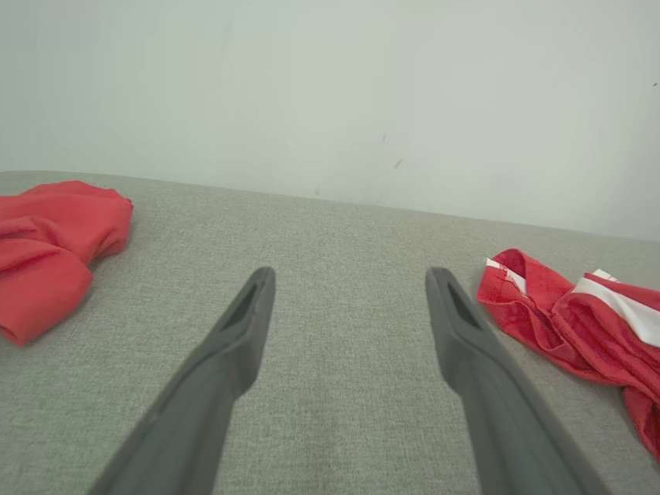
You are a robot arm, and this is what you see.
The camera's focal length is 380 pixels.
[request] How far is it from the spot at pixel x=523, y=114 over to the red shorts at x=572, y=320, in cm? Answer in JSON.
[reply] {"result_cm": 41}
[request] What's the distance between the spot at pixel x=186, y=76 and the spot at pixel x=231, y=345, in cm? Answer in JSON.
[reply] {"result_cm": 49}
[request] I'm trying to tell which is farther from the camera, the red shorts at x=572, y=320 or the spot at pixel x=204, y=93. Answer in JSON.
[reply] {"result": "spot at pixel x=204, y=93"}
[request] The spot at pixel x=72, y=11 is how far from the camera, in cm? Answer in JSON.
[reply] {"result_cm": 44}
